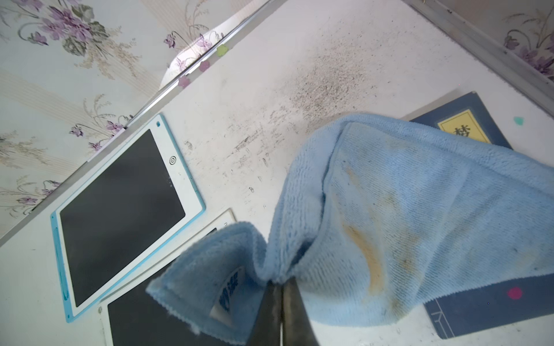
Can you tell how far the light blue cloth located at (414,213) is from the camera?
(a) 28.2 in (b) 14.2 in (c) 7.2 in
(c) 7.2 in
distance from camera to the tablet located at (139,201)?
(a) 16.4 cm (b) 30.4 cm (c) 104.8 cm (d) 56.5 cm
(b) 30.4 cm
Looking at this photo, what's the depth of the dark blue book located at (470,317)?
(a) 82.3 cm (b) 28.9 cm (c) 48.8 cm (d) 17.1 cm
(d) 17.1 cm
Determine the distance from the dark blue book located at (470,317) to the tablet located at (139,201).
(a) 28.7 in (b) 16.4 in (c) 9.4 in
(b) 16.4 in
